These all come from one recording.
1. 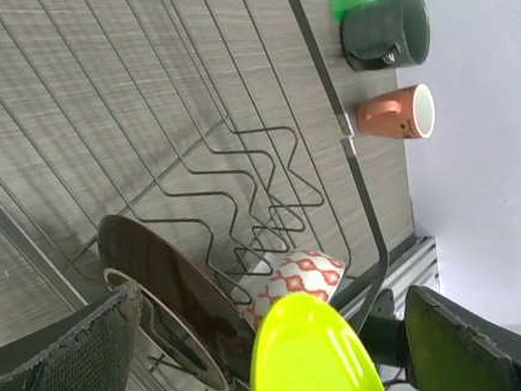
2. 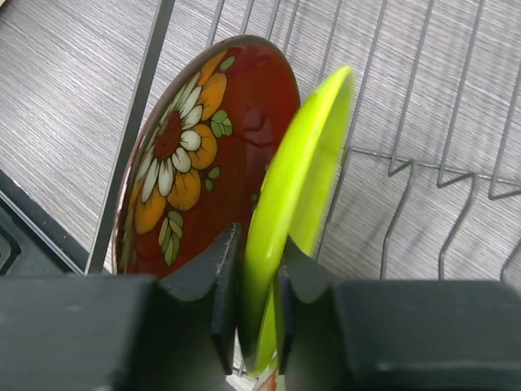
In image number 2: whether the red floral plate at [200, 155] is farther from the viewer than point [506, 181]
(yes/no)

no

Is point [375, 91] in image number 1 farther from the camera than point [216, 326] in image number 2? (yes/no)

yes

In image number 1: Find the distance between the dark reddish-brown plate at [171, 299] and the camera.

approx. 10.0 inches

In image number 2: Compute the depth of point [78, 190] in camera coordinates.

approx. 11.1 inches

